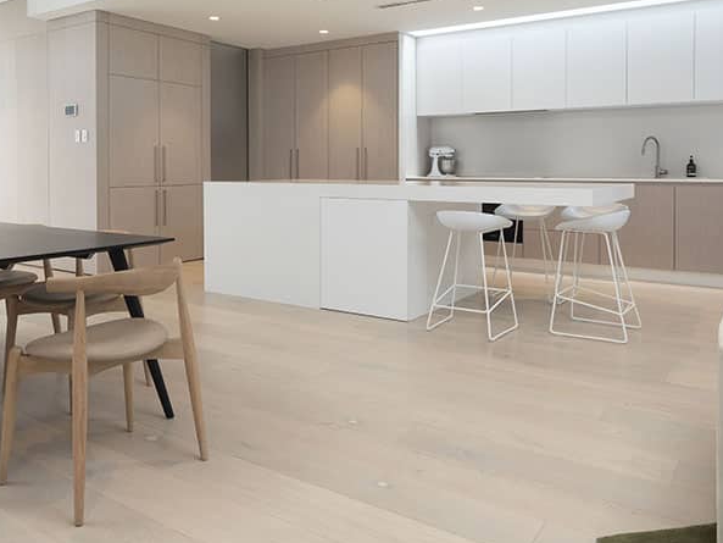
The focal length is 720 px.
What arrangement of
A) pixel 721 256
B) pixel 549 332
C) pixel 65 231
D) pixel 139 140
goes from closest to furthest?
1. pixel 65 231
2. pixel 549 332
3. pixel 721 256
4. pixel 139 140

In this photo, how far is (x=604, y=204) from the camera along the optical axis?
13.2ft

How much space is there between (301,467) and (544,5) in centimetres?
538

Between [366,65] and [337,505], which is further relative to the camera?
[366,65]

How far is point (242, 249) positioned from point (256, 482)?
334cm

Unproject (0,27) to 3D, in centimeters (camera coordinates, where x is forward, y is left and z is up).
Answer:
(757, 387, 262)

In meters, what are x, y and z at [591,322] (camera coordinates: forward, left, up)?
(4.66, -1.47, -0.33)

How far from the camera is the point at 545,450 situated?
2.54m

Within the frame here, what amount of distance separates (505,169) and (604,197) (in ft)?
12.6

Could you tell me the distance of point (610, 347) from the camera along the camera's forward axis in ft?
13.3

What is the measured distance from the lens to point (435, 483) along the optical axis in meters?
2.26

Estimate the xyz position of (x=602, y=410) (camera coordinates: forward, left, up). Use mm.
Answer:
(2976, -986, -570)

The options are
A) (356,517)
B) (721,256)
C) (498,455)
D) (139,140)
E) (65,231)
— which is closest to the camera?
(356,517)

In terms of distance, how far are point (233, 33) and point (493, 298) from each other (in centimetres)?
430

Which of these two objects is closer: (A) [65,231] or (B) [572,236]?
(A) [65,231]

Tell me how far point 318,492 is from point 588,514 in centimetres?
79

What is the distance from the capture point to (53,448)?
8.19ft

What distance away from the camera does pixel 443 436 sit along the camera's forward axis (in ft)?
8.76

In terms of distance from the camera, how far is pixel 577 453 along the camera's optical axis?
2526 millimetres

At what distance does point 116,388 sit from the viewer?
318 centimetres

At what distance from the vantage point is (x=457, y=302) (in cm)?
519

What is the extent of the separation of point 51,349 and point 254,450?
0.78 metres
